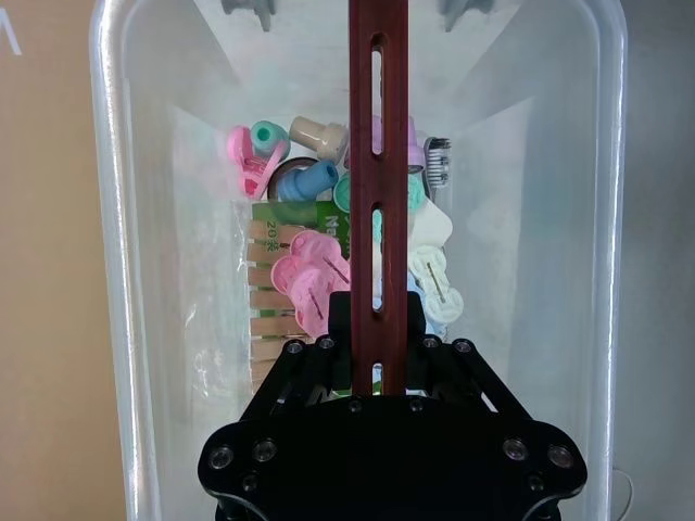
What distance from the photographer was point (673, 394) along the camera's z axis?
3.401 feet

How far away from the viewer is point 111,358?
0.42 metres

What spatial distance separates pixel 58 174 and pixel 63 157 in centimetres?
1.6

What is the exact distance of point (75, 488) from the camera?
44.5 centimetres

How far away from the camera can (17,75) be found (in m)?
0.37

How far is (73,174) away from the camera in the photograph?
15.34 inches

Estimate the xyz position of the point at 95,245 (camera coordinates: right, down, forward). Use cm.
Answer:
(-23.8, -1.5, 40.2)

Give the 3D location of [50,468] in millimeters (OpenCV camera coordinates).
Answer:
(-307, 216, 440)

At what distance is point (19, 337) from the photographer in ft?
1.36

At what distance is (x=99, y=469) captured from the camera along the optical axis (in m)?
0.44

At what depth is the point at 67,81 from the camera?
37.5 centimetres

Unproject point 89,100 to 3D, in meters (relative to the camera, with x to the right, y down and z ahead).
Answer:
(-0.230, -0.145, 0.379)

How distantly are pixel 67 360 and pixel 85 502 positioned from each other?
16.0cm

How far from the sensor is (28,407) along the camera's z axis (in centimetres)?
42.7
